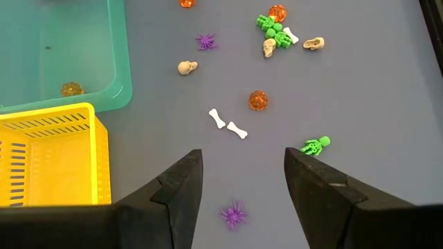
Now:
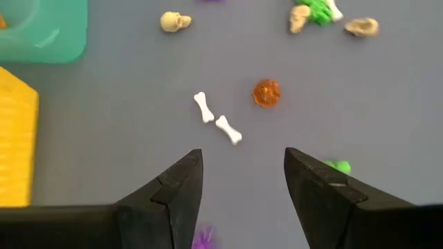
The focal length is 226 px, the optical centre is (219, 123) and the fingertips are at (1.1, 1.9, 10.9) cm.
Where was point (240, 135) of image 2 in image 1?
[246, 133]
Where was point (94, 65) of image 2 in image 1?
[140, 104]
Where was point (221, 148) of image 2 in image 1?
[232, 143]
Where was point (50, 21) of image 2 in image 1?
[119, 81]
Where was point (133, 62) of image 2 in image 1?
[165, 98]
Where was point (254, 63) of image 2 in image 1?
[245, 83]
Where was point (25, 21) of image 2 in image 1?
[110, 84]
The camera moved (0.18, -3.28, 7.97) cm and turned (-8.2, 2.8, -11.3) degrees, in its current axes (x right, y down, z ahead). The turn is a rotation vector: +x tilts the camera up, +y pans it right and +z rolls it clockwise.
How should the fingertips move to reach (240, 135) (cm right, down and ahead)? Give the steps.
Match in image 1: (246, 133)
Lens distortion: small
With the camera's turn undone = (246, 133) rotated by (8.2, -2.8, 11.3) degrees = (236, 105)
Parallax in y = 105 − 135 = -30 px
Pixels from centre = 105 − 123 = -18 px
Depth = (focal length × move down − pixels from centre × move ahead) / parallax = (226 × (-3.28) − (-18) × 7.97) / (-30) = (-741.28 − (-143.46)) / (-30) = -597.82 / (-30) = 19.9 cm
Right of the camera = (x − centre x) × depth / focal length = (240 − 219) × 19.9 / 226 = 1.8 cm
Down from the camera = (y − centre y) × depth / focal length = (135 − 123) × 19.9 / 226 = 1.1 cm
Offset = (right, down, depth) − fingertips = (1.8, 1.1, 19.9) − (1.1, 1.9, 10.9) = (0.7, -0.8, 9.0) cm
Between the fingers? no
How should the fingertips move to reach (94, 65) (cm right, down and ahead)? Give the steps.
Match in image 1: (140, 104)
Lens distortion: small
With the camera's turn undone = (140, 104) rotated by (8.2, -2.8, 11.3) degrees = (134, 53)
Parallax in x = 134 − 94 = 40 px
Pixels from centre = 134 − 219 = -85 px
Depth = (focal length × move right − pixels from centre × move ahead) / parallax = (226 × 0.18 − (-85) × 7.97) / 40 = (40.68 − (-677.45)) / 40 = 718.13 / 40 = 18.0 cm
Right of the camera ≈ -10.2 cm
Down from the camera ≈ -4.7 cm
Offset = (right, down, depth) − fingertips = (-10.2, -4.7, 18.0) − (1.1, 1.9, 10.9) = (-11.3, -6.6, 7.1) cm
Between the fingers? no
